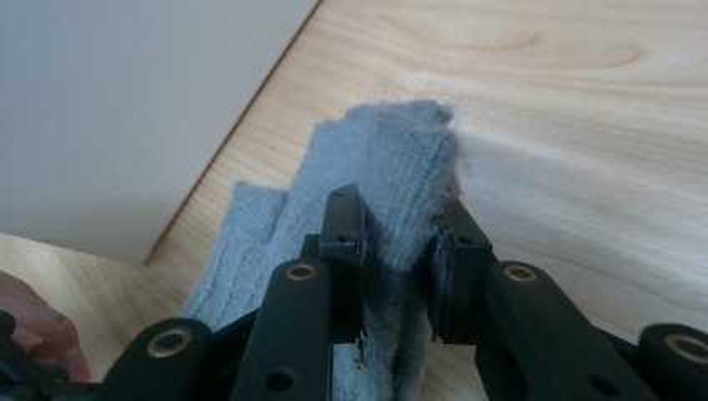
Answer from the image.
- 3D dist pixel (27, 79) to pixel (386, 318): 0.176 meters
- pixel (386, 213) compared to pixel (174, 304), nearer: pixel (386, 213)
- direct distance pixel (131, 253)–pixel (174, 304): 0.044 meters
